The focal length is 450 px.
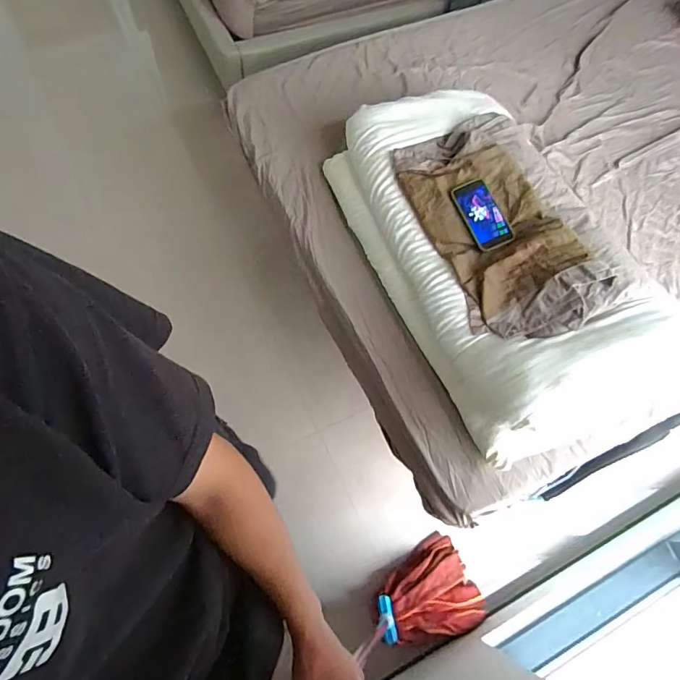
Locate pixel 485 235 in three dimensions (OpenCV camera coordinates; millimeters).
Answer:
(314, -225, 979)

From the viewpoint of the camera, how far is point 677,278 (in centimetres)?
117.6

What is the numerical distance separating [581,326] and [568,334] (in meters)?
0.03

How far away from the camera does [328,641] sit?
511mm

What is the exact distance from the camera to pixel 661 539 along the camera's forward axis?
4.300 feet

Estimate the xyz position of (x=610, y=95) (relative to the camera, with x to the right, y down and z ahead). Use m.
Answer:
(0.855, -0.773, 1.435)

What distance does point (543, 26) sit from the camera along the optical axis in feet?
5.06

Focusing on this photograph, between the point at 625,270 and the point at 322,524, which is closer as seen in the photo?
the point at 625,270

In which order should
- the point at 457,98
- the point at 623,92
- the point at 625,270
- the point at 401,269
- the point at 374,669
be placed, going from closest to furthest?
the point at 625,270 → the point at 401,269 → the point at 457,98 → the point at 374,669 → the point at 623,92

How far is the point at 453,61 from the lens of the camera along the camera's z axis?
4.764ft

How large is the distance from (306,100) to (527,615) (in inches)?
61.55

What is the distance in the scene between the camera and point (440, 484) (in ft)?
3.19

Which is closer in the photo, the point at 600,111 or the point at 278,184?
the point at 278,184

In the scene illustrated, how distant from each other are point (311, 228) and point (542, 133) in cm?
74.4

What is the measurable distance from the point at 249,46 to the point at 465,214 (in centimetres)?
132.7

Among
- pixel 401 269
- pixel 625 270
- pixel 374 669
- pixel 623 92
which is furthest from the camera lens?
pixel 623 92

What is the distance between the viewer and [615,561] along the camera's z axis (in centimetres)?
130.4

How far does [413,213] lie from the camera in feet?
3.41

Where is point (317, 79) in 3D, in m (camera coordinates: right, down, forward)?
(-0.064, -0.755, 1.319)

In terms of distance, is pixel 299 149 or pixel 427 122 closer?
pixel 427 122

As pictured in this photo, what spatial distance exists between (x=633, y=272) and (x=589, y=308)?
0.13 metres

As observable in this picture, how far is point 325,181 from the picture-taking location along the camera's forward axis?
1.27 meters

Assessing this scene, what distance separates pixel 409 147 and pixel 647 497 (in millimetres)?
1413
